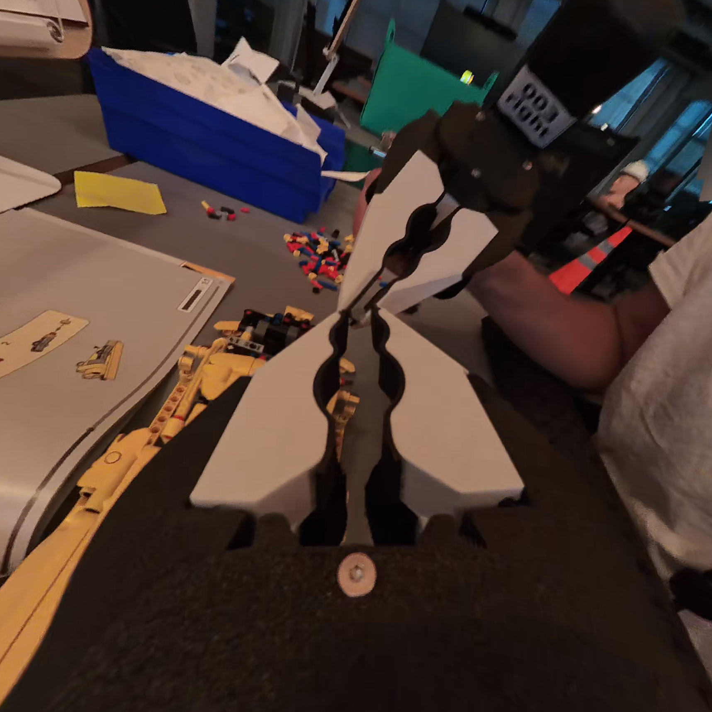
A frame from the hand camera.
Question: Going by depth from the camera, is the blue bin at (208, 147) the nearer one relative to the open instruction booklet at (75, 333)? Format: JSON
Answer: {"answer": false}

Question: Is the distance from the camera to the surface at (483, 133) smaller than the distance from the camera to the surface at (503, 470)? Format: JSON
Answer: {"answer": false}

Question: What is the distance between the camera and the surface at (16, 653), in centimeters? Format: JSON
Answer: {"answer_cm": 10.8}

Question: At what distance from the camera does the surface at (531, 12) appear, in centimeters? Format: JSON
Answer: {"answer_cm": 464.4}

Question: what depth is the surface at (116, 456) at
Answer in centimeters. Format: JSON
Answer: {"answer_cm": 15.4}

